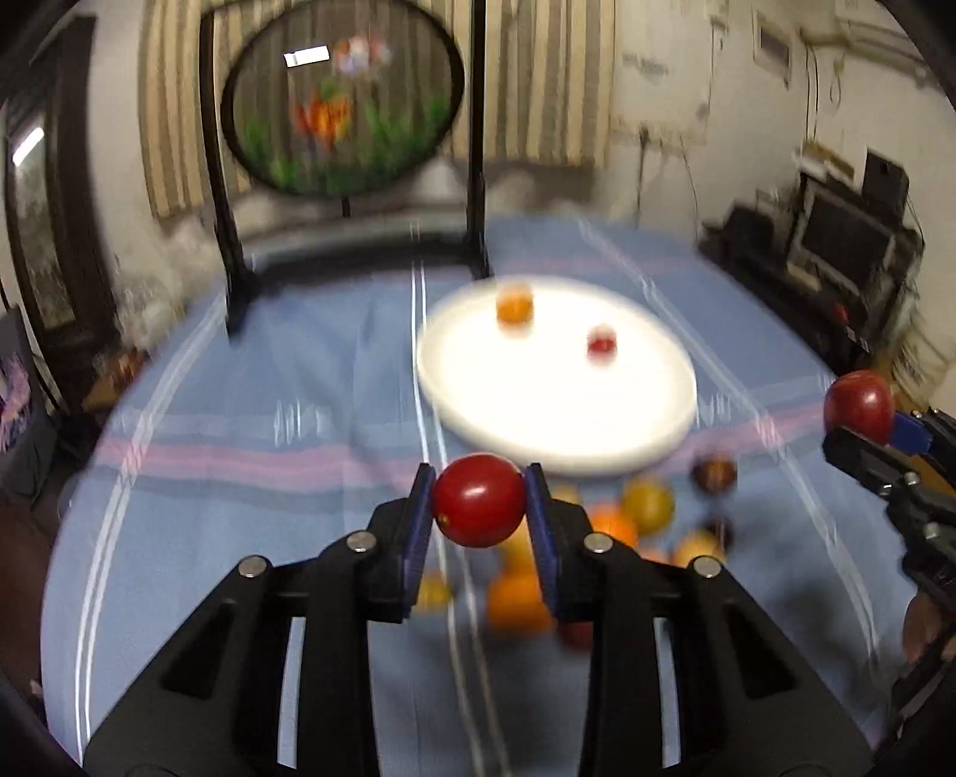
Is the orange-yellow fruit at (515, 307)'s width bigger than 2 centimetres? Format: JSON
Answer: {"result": true}
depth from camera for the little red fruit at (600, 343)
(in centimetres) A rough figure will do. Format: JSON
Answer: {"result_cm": 34}
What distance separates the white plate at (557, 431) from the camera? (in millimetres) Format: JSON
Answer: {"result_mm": 277}
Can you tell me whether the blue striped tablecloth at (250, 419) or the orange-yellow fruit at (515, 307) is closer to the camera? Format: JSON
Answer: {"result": "blue striped tablecloth"}
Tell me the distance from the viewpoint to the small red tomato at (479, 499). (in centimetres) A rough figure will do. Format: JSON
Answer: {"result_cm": 10}
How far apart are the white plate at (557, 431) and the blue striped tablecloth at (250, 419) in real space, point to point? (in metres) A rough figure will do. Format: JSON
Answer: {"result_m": 0.26}
